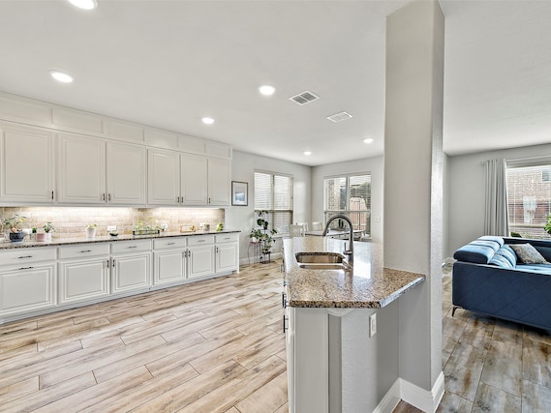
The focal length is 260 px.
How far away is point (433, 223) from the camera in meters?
1.61

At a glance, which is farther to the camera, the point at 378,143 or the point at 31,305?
the point at 378,143

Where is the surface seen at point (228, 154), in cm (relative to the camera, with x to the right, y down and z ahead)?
(-99, -109, 535)

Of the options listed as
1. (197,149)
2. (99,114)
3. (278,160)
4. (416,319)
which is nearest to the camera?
(416,319)

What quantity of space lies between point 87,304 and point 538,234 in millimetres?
8224

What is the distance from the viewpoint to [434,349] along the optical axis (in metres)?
1.65

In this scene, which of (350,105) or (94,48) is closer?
(94,48)

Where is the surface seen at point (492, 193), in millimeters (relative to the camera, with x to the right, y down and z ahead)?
(4804, -280, 5564)

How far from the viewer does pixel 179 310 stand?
3335mm

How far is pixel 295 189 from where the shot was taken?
7.49 metres

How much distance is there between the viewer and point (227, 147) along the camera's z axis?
17.5 feet

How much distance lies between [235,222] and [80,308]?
3.17 m

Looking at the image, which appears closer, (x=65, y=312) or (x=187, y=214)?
(x=65, y=312)

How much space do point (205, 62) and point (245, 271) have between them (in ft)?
13.4

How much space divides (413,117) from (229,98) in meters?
2.24

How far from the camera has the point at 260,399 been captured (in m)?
1.78

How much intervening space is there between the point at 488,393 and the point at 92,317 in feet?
13.1

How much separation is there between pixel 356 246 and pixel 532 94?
270 cm

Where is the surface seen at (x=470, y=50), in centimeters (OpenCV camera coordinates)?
(166, -133, 215)

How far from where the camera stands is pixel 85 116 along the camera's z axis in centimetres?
363

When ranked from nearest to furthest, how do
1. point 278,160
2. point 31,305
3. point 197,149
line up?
point 31,305
point 197,149
point 278,160

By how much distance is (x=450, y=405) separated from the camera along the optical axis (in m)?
1.71

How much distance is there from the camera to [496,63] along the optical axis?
7.60 ft
